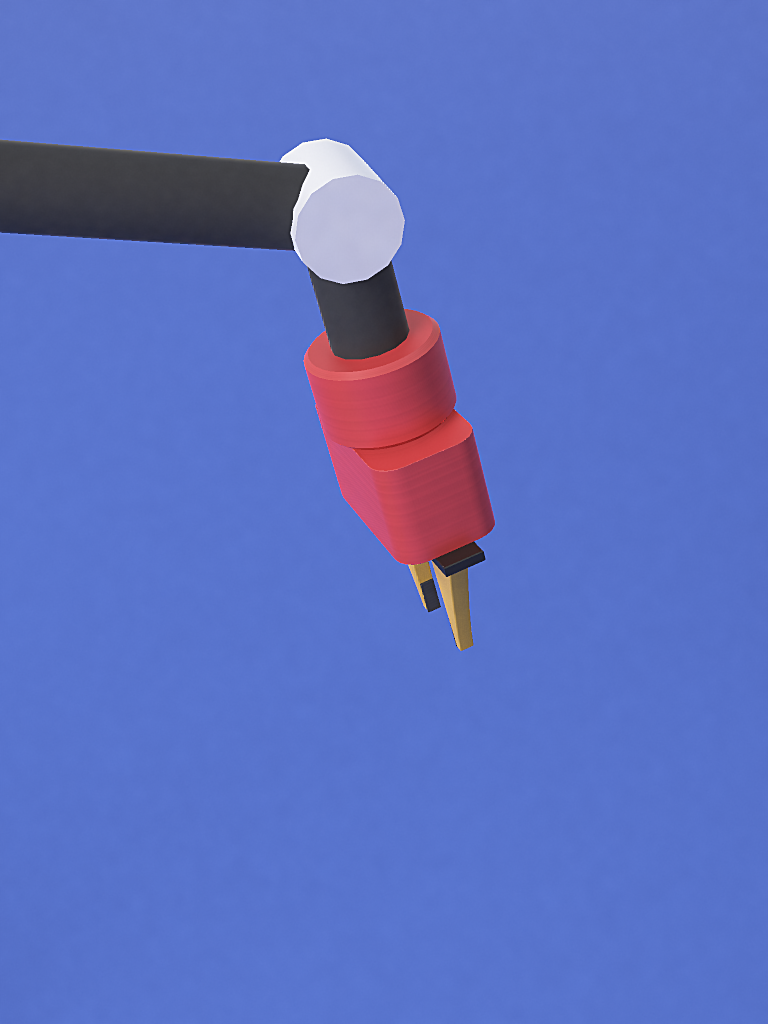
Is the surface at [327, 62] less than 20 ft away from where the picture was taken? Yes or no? Yes.
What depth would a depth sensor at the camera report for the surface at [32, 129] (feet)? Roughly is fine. The depth is 9 ft.
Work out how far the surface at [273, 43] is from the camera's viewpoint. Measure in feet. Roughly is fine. Somewhere near 11 ft.
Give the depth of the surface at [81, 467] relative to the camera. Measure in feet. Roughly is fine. 6 ft from the camera.
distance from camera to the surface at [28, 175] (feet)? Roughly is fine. I'd say 2 ft.
